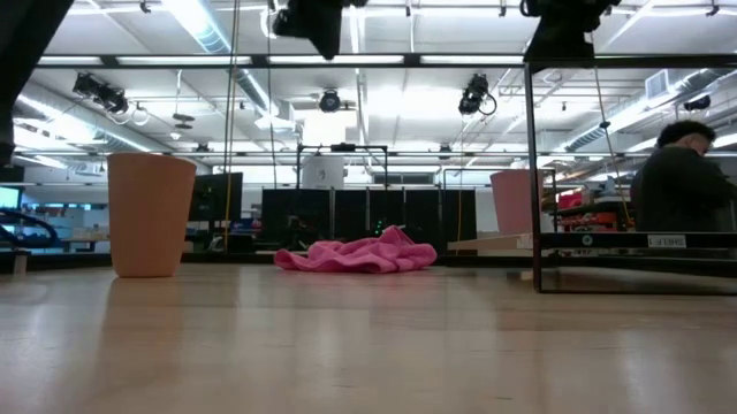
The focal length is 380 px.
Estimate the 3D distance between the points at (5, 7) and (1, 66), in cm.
5.9
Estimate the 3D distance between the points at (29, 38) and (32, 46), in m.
0.009
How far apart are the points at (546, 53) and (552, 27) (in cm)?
4.3
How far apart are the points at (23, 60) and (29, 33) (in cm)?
2.8
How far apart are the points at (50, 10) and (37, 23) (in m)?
0.020
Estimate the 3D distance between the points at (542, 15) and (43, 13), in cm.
58.4
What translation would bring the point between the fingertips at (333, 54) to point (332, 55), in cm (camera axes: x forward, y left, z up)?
0.6, 0.2, 0.1
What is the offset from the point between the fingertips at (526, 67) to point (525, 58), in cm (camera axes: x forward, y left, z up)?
-1.3, 0.7, 0.8
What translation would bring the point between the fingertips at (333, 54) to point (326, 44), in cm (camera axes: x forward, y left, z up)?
0.5, 0.8, 1.4
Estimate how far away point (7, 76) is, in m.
0.386
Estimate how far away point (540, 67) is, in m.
0.525
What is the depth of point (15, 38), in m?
0.378
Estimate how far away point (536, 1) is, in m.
0.545
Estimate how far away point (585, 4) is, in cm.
47.1
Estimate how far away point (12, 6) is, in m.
0.377
